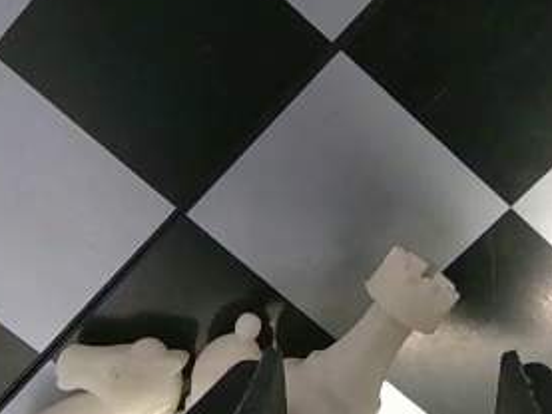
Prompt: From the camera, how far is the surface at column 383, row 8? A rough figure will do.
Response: approximately 0.10 m

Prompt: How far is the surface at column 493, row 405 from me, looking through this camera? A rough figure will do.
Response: approximately 0.12 m

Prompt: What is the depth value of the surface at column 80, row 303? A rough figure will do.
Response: approximately 0.12 m

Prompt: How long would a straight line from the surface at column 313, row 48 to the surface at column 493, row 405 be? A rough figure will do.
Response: approximately 0.06 m

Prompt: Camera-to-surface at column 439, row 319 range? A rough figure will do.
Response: approximately 0.10 m

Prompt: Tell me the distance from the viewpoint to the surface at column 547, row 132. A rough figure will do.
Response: approximately 0.10 m

